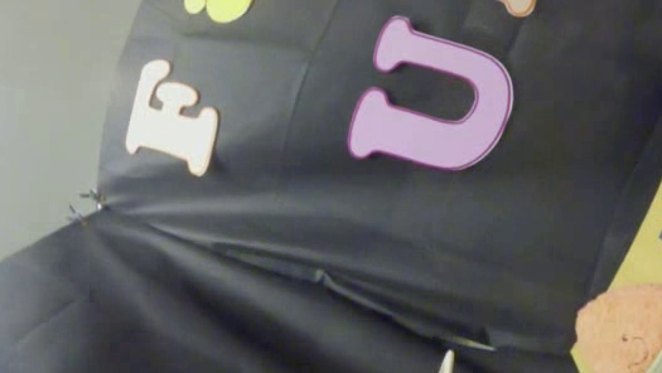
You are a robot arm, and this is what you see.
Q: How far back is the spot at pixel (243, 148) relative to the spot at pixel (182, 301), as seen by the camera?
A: 0.140m.
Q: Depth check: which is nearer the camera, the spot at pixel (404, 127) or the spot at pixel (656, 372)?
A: The spot at pixel (656, 372).
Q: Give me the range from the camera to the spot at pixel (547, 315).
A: 0.756m.
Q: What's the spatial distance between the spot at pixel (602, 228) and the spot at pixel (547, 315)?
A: 0.250m.
